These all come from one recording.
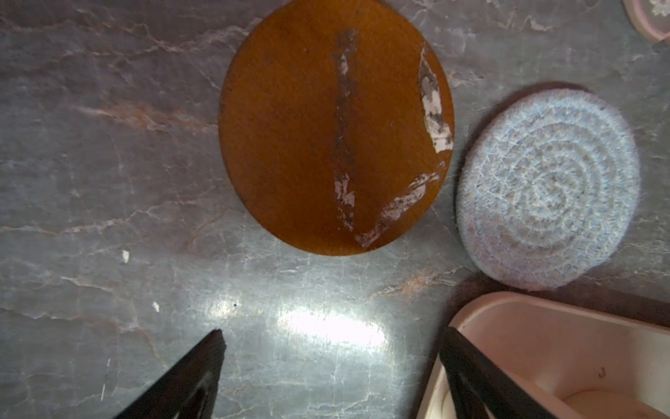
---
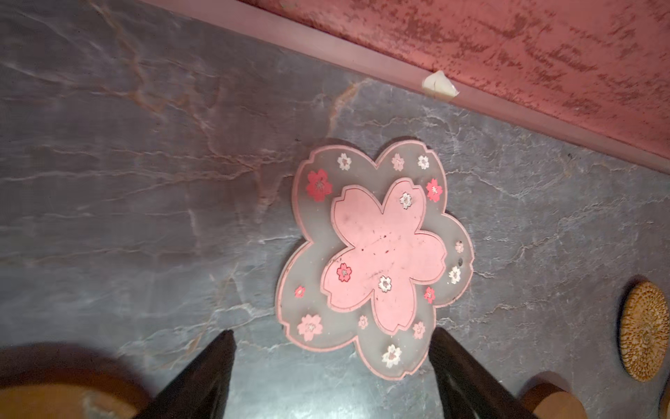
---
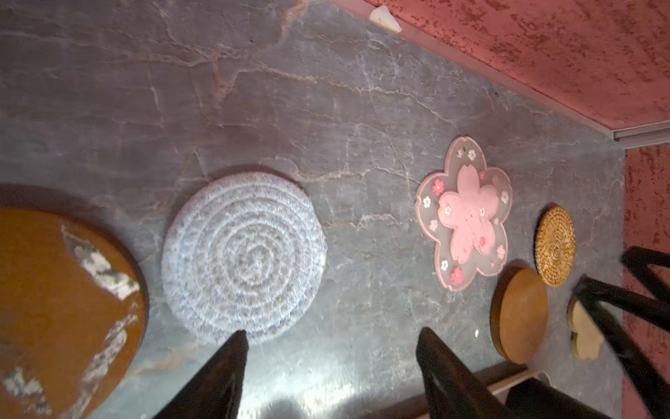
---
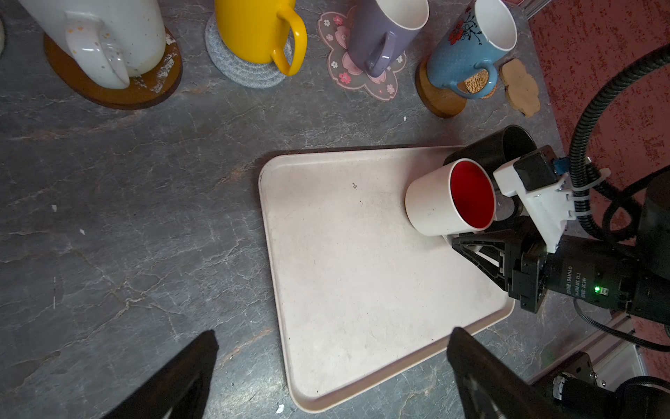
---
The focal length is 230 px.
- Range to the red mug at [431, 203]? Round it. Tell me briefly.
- I'd estimate 0.31 meters.
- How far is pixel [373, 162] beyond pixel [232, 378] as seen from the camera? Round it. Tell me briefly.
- About 0.10 meters further away.
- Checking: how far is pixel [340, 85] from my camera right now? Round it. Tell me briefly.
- Maybe 0.34 meters.
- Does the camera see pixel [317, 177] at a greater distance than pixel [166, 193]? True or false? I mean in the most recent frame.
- True
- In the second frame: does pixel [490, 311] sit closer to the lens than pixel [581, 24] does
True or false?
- False
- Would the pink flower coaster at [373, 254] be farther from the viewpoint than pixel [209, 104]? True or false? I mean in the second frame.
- True
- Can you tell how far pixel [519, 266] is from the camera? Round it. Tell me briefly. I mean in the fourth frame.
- Close to 0.25 meters.
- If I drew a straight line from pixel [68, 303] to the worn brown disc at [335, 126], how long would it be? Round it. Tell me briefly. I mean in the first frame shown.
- ~0.16 meters
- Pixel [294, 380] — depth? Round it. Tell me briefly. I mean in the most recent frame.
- Its depth is about 0.26 meters.
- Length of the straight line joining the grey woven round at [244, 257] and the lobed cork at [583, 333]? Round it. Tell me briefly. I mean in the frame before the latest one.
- Approximately 0.53 meters.
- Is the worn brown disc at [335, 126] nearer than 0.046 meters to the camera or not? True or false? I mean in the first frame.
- False
